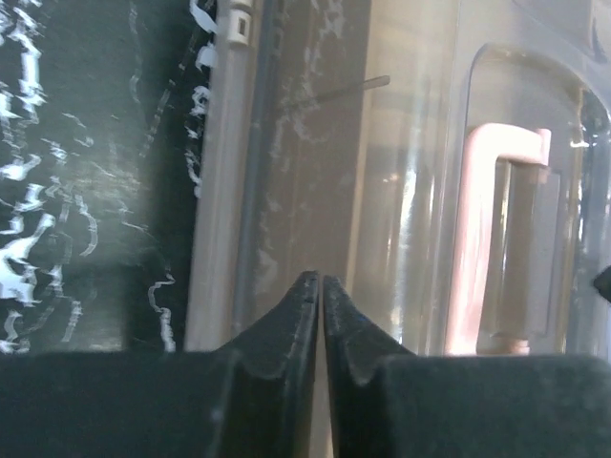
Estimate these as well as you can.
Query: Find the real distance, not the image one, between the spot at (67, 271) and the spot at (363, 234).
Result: 0.220 metres
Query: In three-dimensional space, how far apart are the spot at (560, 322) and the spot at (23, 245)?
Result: 0.313 metres
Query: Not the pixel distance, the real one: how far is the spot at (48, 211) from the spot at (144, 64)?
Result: 0.119 metres
